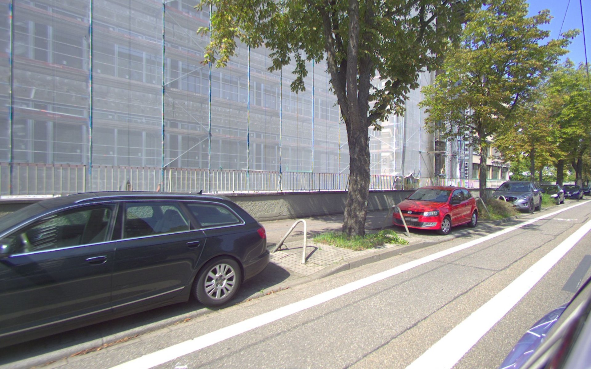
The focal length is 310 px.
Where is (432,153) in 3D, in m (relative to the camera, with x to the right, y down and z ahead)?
(14.71, -2.73, 31.97)

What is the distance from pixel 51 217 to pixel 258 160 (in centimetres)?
1645

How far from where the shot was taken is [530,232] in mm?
9353

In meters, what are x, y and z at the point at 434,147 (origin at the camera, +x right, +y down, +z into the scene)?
(14.95, -3.36, 32.05)

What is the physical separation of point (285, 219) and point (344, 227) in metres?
3.89

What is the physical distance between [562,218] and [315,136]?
16.2 meters

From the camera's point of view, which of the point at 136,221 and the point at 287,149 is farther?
the point at 287,149

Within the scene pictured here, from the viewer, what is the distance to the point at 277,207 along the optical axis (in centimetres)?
1085

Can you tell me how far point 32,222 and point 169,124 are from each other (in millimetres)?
15405

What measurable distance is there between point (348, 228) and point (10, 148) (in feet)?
42.8

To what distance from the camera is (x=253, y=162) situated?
19.1m

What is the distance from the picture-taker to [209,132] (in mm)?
17106

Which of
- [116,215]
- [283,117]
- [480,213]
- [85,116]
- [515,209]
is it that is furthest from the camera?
[283,117]

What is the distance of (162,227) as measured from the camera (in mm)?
4814

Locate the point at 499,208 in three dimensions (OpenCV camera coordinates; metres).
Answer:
(9.41, 1.19, 13.86)

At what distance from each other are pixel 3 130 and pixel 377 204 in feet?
51.8

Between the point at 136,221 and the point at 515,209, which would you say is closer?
the point at 136,221

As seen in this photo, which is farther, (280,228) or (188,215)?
(280,228)

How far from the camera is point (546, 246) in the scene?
23.6 ft

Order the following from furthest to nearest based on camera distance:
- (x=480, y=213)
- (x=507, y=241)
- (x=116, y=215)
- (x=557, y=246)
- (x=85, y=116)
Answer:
(x=85, y=116) > (x=480, y=213) > (x=507, y=241) > (x=557, y=246) > (x=116, y=215)

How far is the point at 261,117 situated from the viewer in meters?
21.4

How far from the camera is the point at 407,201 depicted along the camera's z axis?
10.1m

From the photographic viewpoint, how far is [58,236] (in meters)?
4.10
